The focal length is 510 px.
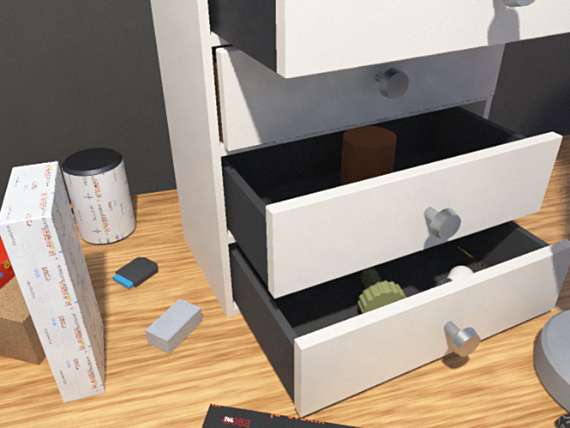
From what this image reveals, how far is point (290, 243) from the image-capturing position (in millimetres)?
400

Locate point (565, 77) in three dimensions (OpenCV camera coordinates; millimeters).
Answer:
(518, -252, 947)

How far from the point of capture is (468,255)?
622 mm

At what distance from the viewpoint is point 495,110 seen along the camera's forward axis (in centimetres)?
94.3

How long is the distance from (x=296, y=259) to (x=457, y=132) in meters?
0.301

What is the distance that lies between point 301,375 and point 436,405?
0.459ft

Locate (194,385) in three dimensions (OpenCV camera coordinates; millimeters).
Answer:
(-86, 162, 478)

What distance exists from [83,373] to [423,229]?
13.05 inches

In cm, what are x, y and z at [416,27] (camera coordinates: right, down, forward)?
(8.3, -11.9, 32.3)

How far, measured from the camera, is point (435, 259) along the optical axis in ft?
2.035

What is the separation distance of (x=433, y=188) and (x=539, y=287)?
0.566 feet

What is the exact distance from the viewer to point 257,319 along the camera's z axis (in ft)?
1.622

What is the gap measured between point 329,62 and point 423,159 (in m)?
0.358

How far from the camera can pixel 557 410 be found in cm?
45.4

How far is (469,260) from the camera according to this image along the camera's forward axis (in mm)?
618

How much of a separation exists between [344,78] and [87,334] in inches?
12.47

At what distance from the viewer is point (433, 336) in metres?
0.468

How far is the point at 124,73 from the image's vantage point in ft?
2.399
